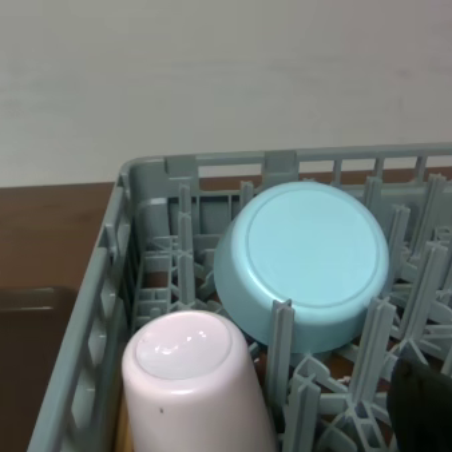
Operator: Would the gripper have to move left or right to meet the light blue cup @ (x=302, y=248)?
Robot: The light blue cup @ (x=302, y=248)? right.
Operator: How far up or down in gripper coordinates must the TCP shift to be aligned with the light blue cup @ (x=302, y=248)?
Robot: Move 45mm down.
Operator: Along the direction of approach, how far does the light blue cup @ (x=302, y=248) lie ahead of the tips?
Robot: 169mm or so.
